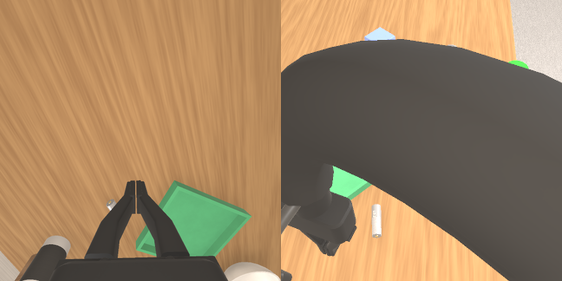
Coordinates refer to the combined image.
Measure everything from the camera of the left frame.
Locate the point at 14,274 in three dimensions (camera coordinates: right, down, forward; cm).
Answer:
(-48.0, 51.0, 41.9)

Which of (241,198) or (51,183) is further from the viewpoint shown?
(241,198)

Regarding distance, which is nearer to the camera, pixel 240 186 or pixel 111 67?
pixel 111 67

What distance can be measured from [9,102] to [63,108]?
6.7 cm

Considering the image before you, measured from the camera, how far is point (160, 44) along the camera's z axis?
14.9cm

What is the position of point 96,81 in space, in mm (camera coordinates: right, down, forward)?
(-56, -73, 153)

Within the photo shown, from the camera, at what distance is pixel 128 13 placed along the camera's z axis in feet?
0.457

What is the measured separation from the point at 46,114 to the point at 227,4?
0.250m

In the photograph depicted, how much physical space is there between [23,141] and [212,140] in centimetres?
27.1

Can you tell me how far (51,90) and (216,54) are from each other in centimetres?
20.8

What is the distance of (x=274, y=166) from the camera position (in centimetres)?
20.2

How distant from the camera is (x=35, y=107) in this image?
154 millimetres

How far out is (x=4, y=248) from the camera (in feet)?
0.683

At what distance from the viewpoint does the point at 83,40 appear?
14.2 cm

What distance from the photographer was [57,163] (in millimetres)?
175

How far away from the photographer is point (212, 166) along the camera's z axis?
0.638 ft

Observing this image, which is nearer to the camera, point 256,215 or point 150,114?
point 150,114
